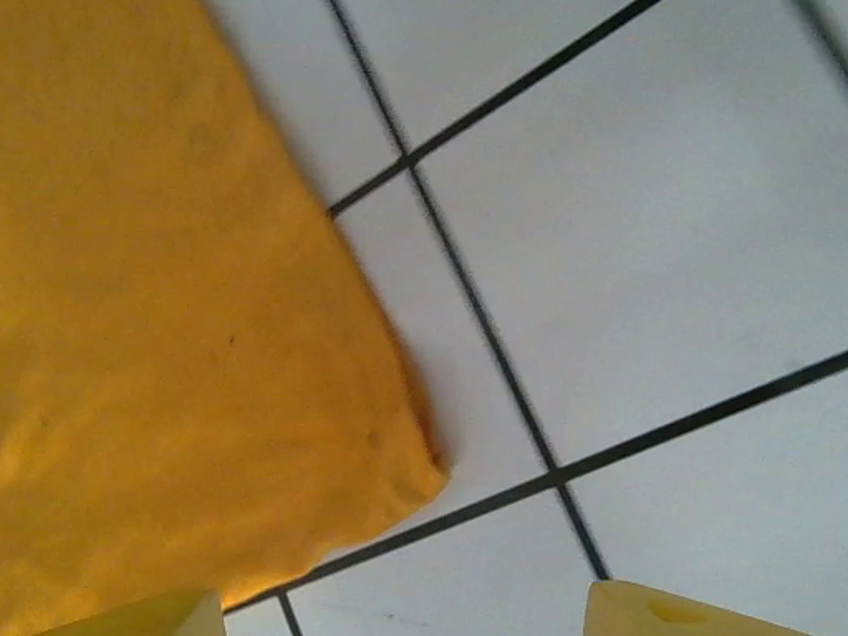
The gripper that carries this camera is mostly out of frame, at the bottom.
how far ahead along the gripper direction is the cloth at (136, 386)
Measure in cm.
14.2
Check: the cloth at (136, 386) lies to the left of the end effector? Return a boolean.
true
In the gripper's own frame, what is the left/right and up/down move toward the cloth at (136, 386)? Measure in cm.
left by 9.4 and down by 3.6
